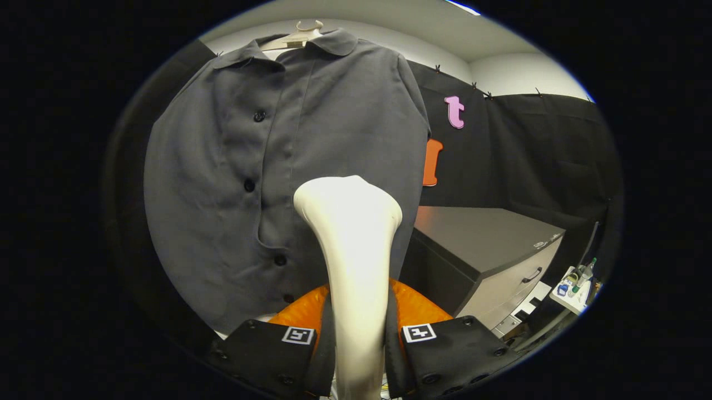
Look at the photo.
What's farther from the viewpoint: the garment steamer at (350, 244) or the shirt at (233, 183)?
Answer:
shirt
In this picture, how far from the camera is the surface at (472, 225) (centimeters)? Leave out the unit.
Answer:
35.7
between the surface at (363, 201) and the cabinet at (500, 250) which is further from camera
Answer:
cabinet at (500, 250)
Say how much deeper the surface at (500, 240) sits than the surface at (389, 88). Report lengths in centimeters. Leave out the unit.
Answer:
4.2
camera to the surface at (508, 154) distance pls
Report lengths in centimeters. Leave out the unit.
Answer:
100.9
